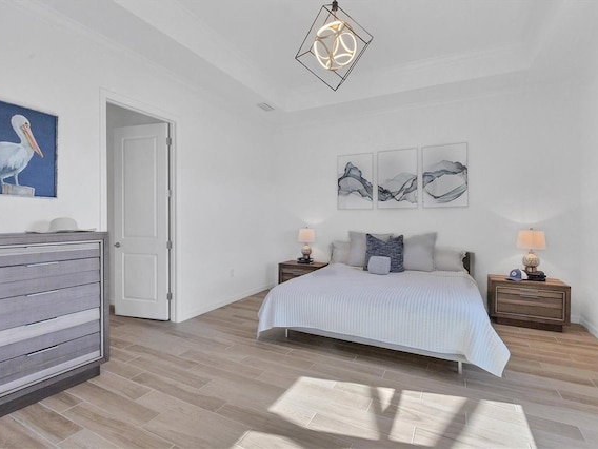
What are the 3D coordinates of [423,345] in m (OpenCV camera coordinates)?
(0.97, 0.93, 2.40)

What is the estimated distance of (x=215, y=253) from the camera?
4236mm

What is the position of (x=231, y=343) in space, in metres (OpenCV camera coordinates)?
(-0.65, 1.14, 3.04)

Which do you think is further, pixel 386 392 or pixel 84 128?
pixel 84 128

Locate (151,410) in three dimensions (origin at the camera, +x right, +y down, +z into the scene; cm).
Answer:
(-91, 115, 198)

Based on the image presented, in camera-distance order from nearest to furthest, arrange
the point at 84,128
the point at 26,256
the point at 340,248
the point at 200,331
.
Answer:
1. the point at 26,256
2. the point at 84,128
3. the point at 200,331
4. the point at 340,248

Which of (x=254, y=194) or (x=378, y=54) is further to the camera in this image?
(x=254, y=194)

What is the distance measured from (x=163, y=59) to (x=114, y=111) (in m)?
1.40

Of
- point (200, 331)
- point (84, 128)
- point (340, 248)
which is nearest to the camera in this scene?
point (84, 128)

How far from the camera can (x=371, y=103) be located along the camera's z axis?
4.34m

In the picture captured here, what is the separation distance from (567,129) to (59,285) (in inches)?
205

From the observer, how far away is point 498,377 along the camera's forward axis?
89.9 inches

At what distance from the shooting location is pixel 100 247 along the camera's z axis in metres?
2.39

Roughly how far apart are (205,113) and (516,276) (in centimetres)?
419

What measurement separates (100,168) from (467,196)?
13.7 ft

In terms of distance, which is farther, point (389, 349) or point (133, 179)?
point (133, 179)

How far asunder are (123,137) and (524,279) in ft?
16.3

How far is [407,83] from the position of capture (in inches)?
152

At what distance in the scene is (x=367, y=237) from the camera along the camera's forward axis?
4.20 m

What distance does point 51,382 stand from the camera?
2.12 metres

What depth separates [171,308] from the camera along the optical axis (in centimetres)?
367

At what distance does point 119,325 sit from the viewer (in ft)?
11.7

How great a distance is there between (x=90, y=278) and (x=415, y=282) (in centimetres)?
275
